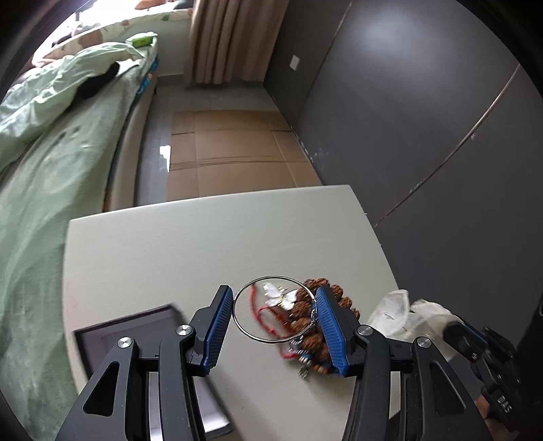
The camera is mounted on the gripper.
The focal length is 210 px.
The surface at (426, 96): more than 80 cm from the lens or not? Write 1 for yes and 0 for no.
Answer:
0
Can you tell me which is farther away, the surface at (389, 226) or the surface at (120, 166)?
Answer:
My answer is the surface at (389, 226).
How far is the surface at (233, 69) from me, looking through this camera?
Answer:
Its depth is about 109.6 cm.
